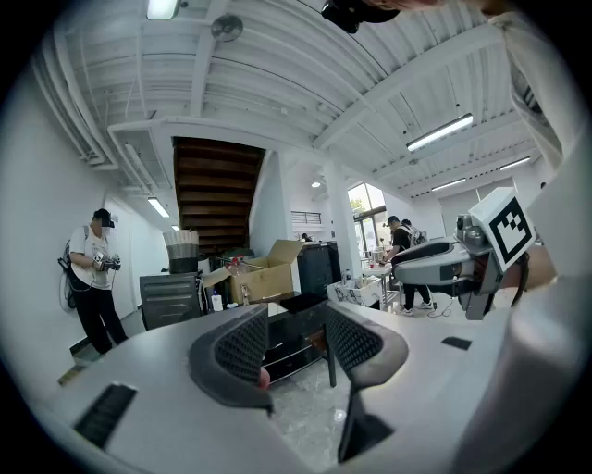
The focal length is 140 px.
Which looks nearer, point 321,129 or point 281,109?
point 281,109

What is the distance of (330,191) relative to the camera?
7.091ft

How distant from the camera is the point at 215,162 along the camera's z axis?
68.44 inches

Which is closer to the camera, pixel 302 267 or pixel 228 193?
pixel 302 267

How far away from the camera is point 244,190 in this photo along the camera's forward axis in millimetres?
2299

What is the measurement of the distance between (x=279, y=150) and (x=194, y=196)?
60.69 inches

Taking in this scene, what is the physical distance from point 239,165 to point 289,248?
1546mm

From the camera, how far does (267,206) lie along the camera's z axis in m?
2.163

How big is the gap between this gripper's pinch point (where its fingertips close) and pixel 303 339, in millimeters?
1336

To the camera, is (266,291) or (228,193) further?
(228,193)

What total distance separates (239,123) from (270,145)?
503 millimetres

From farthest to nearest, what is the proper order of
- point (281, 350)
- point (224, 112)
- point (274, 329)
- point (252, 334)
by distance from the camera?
1. point (224, 112)
2. point (281, 350)
3. point (274, 329)
4. point (252, 334)

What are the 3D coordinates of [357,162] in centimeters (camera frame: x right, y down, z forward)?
(128.1, -154.9, 265.7)

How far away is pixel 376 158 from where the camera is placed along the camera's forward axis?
99.58 inches

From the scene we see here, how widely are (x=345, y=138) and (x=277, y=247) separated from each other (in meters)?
2.040

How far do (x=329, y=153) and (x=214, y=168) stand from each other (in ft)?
5.985

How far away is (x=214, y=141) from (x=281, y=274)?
1955 mm

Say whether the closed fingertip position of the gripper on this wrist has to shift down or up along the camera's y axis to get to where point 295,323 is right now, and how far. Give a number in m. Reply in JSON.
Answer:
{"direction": "down", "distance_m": 0.495}

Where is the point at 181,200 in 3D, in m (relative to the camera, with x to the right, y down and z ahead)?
(-1.852, -0.550, 1.822)

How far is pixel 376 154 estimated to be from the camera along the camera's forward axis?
7.784 feet

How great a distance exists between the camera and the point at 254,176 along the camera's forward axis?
2.143 meters

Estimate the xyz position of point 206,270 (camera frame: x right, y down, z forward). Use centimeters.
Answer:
(-131.3, 52.2, 177.7)

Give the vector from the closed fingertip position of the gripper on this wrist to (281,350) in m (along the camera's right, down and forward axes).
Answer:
(-0.141, 0.916, 0.856)

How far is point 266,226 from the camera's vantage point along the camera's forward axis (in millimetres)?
2213

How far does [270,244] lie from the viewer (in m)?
2.112

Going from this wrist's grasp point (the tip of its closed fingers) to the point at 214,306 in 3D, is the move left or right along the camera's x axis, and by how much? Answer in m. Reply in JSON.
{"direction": "left", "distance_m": 0.628}

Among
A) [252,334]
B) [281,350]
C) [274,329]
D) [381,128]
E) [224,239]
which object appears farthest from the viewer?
[224,239]
